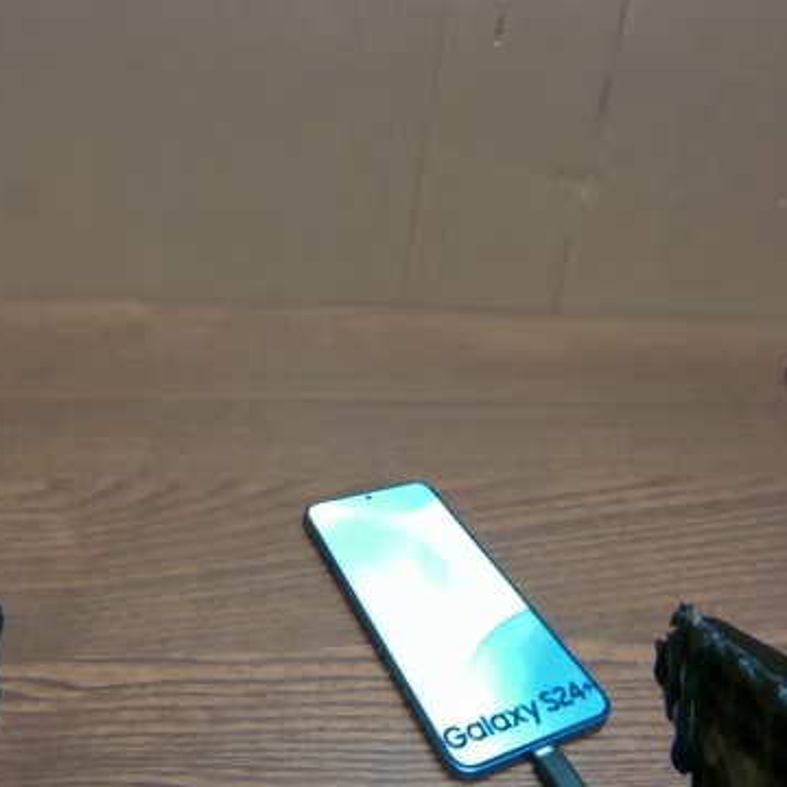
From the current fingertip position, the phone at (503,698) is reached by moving 0.066 meters to the right, 0.157 meters down and 0.127 meters forward.
